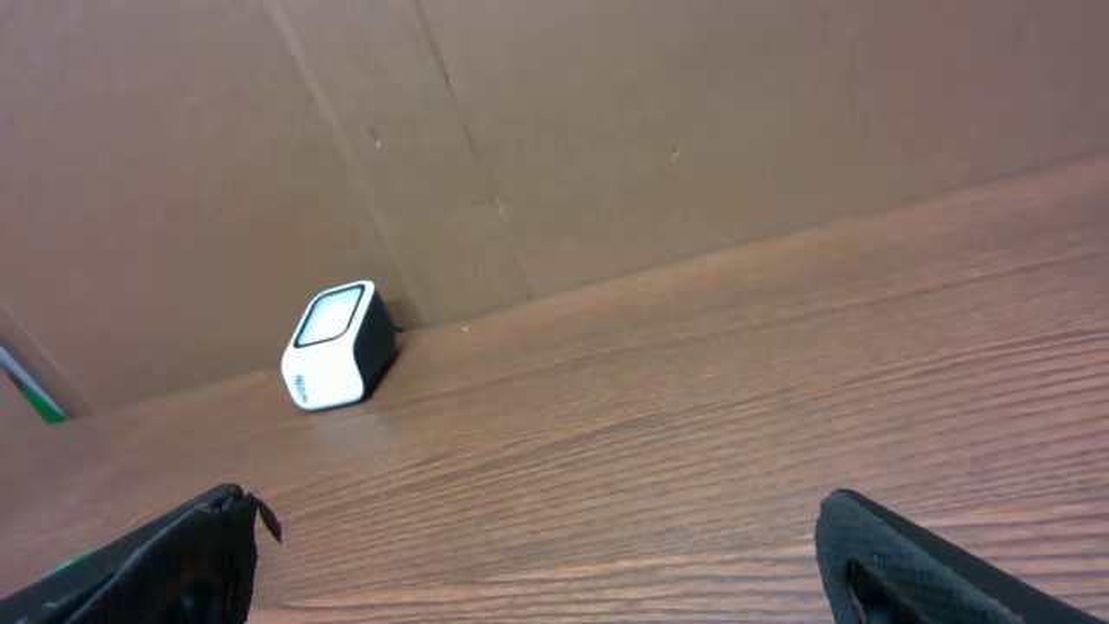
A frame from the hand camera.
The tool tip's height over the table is 7.3 inches.
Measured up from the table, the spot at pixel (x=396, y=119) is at 9.4 inches.
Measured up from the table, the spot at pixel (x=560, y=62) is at 9.2 inches.
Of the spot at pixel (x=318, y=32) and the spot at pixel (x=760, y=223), the spot at pixel (x=318, y=32) is higher.
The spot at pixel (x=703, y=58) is 7.7 inches above the table.
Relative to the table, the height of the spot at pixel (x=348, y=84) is 11.2 inches.
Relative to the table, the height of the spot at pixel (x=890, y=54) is 5.8 inches.
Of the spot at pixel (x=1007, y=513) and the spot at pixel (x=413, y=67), the spot at pixel (x=413, y=67) is higher.
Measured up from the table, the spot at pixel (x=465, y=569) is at 0.0 inches.
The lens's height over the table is 10.0 inches.
